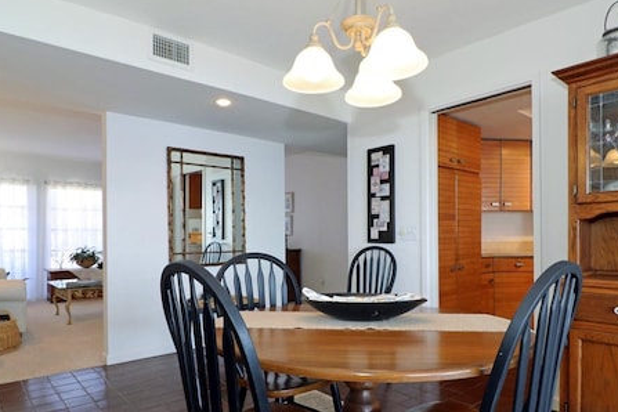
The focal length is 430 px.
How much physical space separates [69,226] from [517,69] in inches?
292

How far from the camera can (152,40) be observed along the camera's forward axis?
9.50 feet

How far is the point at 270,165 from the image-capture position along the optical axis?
4.89 m

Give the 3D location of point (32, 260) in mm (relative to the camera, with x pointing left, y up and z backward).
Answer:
(4643, -936, -7181)

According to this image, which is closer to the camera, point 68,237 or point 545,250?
point 545,250

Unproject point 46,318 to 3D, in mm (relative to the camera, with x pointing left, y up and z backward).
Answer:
(3438, -1487, -5526)

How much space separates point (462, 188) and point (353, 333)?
2.80 meters

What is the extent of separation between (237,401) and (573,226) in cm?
195

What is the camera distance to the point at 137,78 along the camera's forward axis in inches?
118

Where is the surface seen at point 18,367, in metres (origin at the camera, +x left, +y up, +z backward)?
(2.40, -1.34, -3.46)

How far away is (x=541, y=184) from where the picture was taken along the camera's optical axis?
266 cm

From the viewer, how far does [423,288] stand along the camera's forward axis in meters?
3.35

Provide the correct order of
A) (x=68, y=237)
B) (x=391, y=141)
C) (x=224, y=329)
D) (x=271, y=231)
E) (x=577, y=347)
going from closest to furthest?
(x=224, y=329) → (x=577, y=347) → (x=391, y=141) → (x=271, y=231) → (x=68, y=237)

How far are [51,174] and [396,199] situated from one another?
650 centimetres

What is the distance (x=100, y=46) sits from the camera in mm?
2679

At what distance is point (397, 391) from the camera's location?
279 cm

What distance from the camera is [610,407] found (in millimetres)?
1874

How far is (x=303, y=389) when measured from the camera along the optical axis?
1.67 m

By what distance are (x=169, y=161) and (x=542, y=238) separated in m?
3.21

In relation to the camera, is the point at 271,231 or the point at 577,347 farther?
the point at 271,231

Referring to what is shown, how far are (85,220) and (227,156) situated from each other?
4582 mm

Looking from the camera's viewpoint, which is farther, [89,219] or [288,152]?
[89,219]

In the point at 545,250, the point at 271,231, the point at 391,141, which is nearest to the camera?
the point at 545,250
